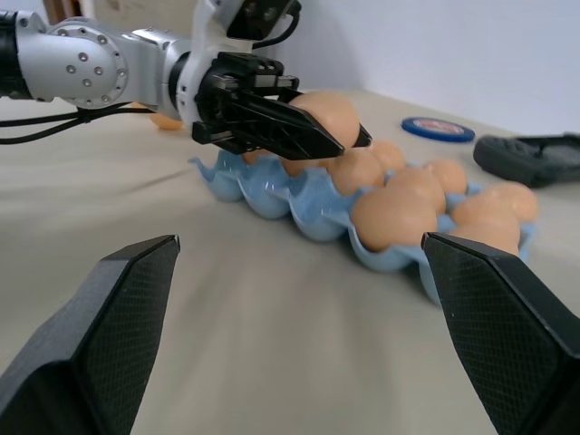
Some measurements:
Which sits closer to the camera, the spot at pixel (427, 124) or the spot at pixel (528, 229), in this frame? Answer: the spot at pixel (528, 229)
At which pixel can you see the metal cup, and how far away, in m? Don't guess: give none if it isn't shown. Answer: none
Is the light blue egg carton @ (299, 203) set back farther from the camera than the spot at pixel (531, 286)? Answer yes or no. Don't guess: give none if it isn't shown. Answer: yes
